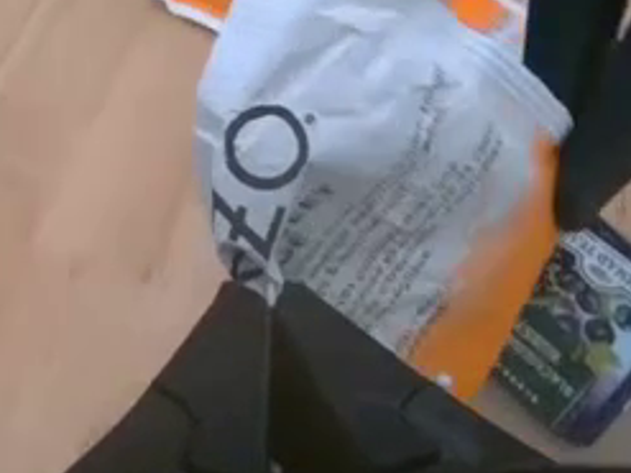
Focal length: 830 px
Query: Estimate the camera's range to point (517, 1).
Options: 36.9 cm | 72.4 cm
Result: 36.9 cm
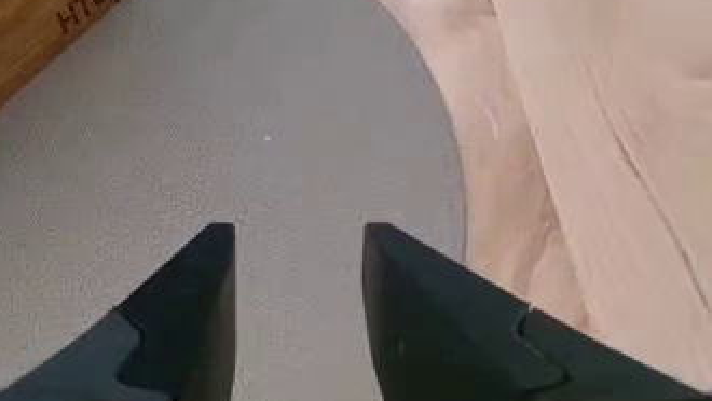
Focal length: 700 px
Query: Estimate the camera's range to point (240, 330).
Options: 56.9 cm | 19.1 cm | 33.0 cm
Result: 19.1 cm
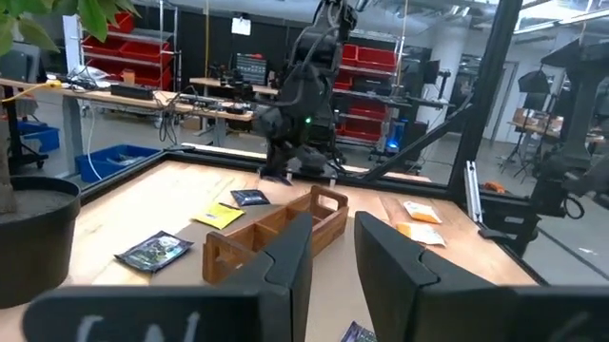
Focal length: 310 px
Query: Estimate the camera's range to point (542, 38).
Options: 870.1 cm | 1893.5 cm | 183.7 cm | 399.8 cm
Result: 399.8 cm
